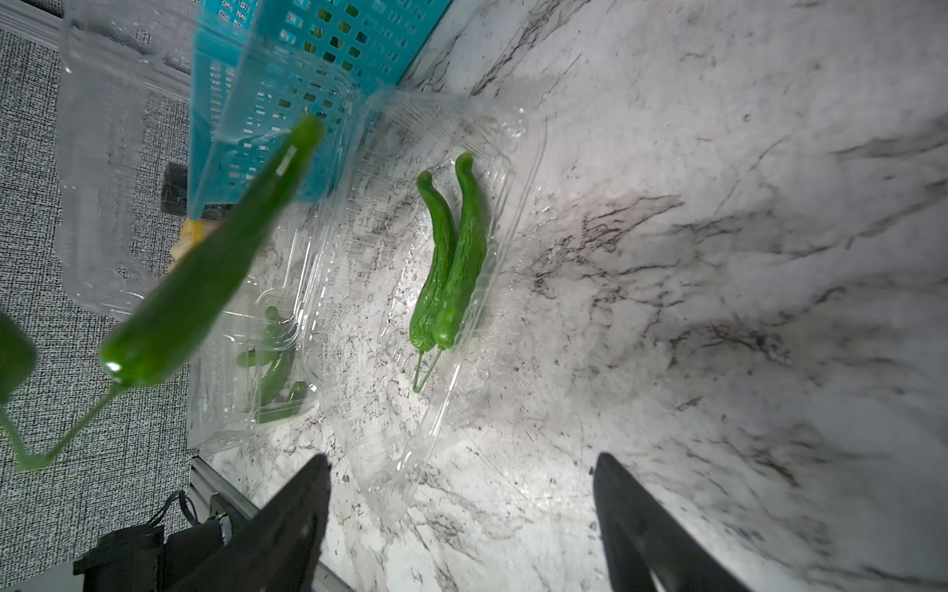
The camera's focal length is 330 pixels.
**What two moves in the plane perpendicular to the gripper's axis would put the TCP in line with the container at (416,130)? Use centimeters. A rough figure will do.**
left: 4; up: 7

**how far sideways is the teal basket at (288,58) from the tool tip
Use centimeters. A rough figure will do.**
left: 11

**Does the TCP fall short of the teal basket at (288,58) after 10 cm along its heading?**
yes

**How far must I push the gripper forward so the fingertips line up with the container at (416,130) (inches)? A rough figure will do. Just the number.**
8

